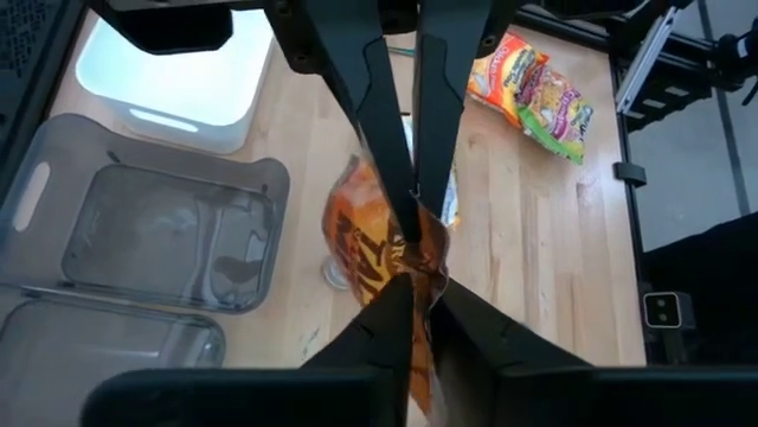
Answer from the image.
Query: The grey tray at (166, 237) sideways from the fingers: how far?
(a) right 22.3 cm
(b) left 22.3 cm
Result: b
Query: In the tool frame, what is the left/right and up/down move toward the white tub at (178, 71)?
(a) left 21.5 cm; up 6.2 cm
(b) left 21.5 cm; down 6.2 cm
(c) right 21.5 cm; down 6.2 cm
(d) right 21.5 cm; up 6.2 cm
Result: a
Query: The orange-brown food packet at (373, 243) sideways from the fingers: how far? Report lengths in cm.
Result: left 1.3 cm
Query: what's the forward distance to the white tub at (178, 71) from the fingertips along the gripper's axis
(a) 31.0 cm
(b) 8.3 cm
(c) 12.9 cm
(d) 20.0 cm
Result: a
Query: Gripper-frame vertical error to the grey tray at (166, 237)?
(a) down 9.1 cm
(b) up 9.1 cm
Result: a
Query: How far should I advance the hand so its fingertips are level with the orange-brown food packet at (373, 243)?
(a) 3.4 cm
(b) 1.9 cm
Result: b
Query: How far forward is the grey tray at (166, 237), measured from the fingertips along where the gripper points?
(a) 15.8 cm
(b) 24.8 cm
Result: b
